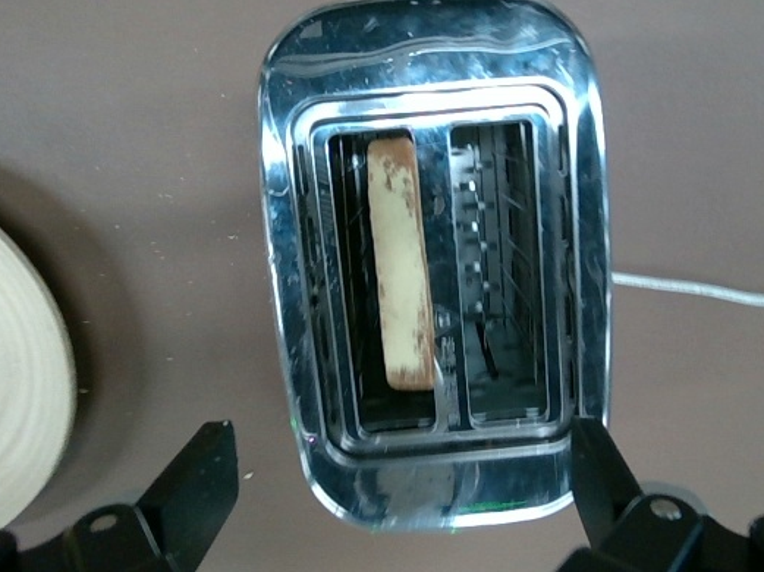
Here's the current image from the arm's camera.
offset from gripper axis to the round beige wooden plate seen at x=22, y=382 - left by 29.0 centimeters / down by 8.4 centimeters
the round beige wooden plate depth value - 40.6 centimeters
